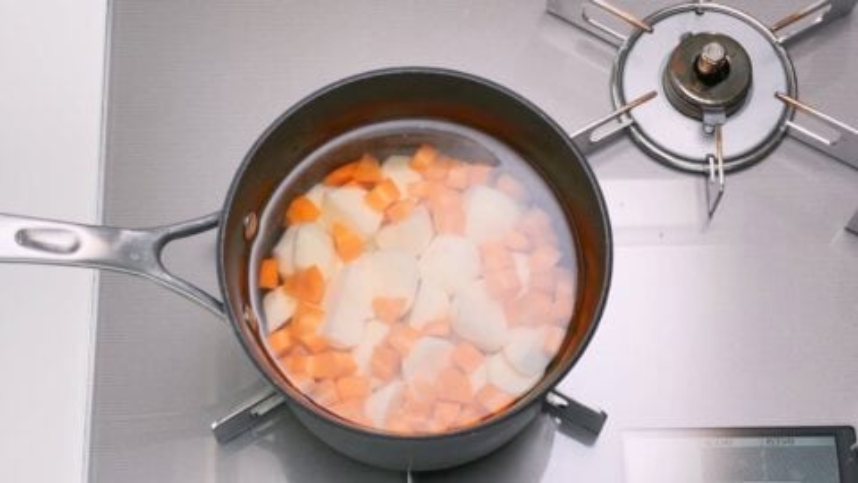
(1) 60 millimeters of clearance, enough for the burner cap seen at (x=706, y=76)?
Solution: yes
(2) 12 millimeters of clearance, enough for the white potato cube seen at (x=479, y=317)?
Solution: no
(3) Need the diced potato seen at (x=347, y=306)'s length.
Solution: 44 millimeters
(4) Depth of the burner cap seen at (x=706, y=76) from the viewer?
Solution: 834 millimeters
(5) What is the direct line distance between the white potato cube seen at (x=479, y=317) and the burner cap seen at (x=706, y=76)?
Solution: 191 millimeters
